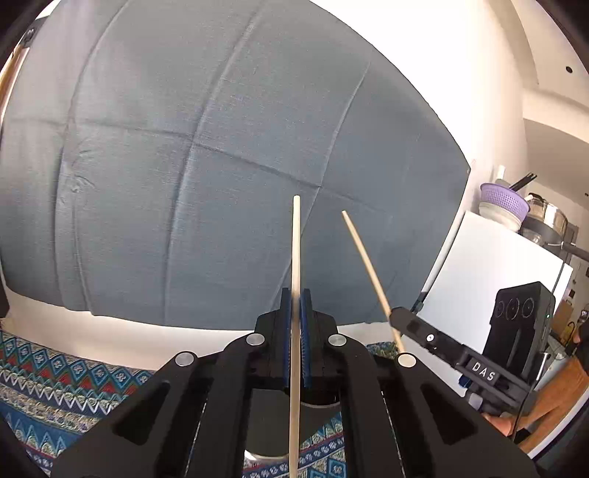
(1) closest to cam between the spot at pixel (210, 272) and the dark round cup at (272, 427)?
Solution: The dark round cup at (272, 427).
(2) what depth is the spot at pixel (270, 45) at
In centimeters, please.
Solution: About 23.1 cm.
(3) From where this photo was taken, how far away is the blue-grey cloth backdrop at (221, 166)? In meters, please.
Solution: About 0.280 m.
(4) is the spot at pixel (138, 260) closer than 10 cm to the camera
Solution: No.
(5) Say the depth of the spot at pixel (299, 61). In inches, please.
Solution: About 10.2 in.
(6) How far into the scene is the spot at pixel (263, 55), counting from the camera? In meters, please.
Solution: About 0.236 m.
